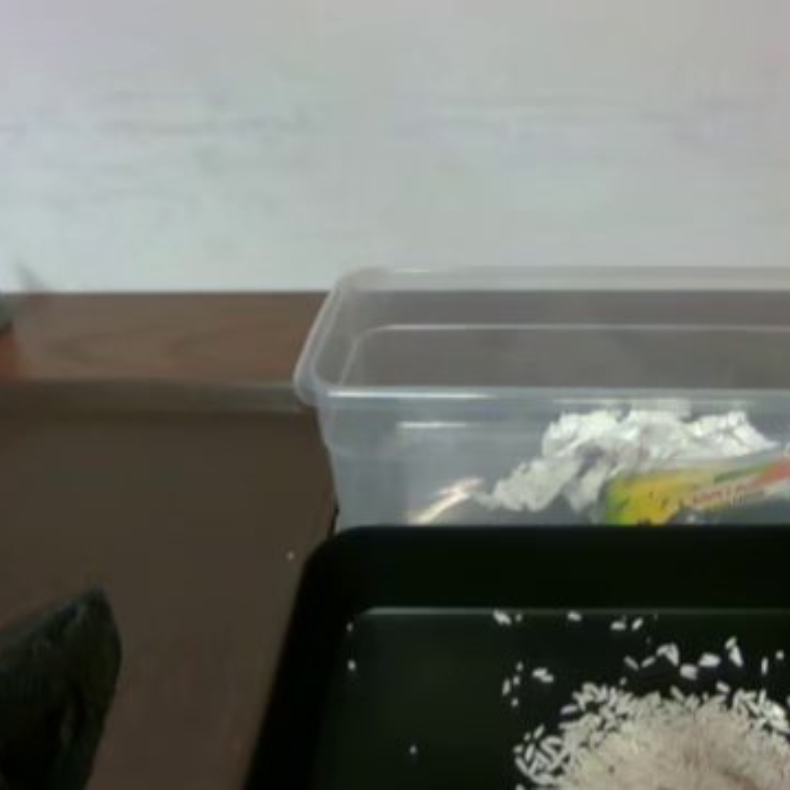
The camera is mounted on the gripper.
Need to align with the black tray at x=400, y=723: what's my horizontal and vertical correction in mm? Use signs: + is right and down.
(-22, 151)

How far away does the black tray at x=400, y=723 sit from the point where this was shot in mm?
264

